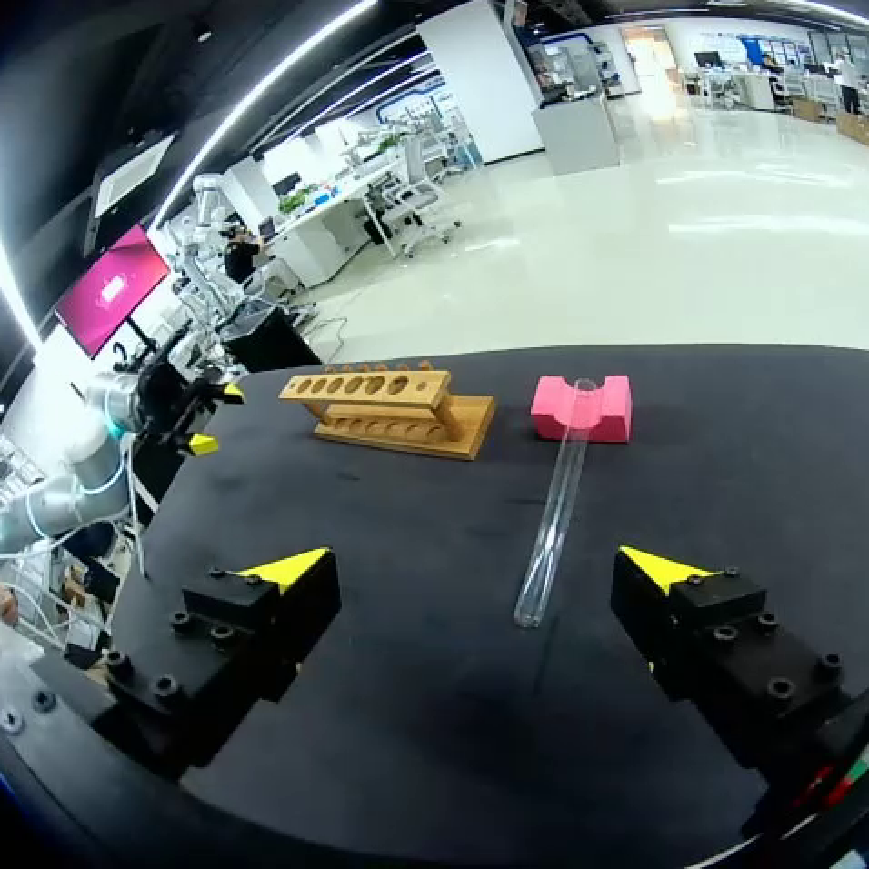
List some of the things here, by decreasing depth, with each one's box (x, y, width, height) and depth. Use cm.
1. white office chair: [245, 258, 59, 44], 334.9 cm
2. white desk: [265, 164, 131, 123], 324.2 cm
3. white desk: [533, 93, 87, 82], 279.2 cm
4. white office chair: [380, 136, 82, 122], 275.9 cm
5. wooden test tube rack: [280, 367, 214, 93], 42.6 cm
6. pink block: [531, 376, 102, 68], 28.9 cm
7. clear glass test tube: [514, 378, 84, 249], 26.0 cm

